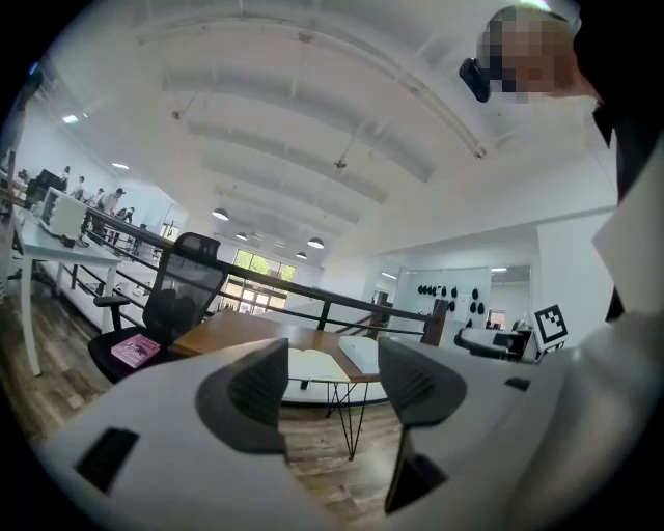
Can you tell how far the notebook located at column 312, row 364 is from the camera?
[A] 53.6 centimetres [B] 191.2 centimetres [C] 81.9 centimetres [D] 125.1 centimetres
[A] 53.6 centimetres

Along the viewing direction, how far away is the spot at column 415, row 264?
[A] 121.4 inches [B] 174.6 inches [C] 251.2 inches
[B] 174.6 inches

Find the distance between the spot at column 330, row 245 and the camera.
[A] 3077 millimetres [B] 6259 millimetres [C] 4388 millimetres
[B] 6259 millimetres

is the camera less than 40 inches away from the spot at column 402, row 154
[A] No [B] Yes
[A] No

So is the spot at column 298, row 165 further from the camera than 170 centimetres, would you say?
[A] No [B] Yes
[B] Yes

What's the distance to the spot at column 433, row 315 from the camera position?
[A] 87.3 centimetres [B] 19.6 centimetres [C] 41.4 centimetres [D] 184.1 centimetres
[D] 184.1 centimetres

